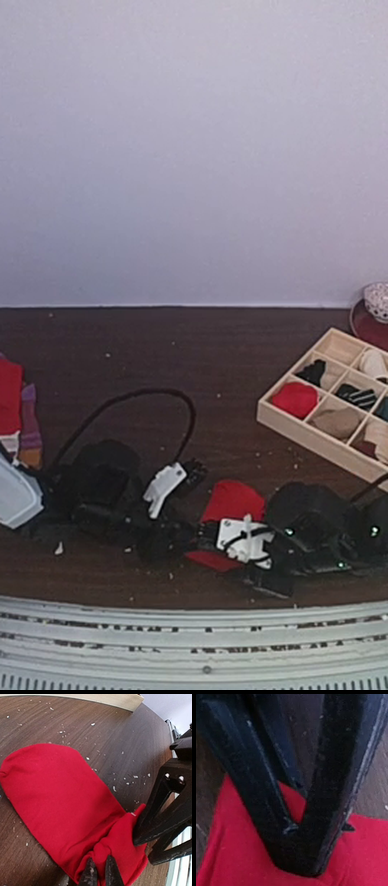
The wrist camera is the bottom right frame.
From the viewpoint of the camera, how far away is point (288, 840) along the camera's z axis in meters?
0.10

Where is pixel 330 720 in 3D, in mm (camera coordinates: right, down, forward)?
(9, -15, 73)

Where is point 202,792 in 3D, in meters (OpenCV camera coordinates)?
(-0.033, 0.001, 0.122)

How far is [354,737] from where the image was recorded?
7.4 cm

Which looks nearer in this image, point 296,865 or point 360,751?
point 360,751

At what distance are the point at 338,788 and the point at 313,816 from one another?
12 mm

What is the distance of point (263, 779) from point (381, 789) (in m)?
0.08

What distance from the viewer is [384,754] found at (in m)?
0.16

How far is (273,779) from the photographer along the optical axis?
9.9cm

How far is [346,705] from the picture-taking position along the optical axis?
69 mm

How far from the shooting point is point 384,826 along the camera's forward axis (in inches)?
5.59

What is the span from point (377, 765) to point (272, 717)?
7.0cm

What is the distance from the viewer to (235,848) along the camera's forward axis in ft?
0.34

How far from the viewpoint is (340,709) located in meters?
0.07

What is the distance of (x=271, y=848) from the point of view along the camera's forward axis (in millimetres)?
103

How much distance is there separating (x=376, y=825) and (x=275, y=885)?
0.191 ft

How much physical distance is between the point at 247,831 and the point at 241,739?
0.03 metres

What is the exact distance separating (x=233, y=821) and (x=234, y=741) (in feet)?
0.09

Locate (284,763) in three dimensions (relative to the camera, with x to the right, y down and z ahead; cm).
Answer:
(-0.2, -0.8, 10.9)
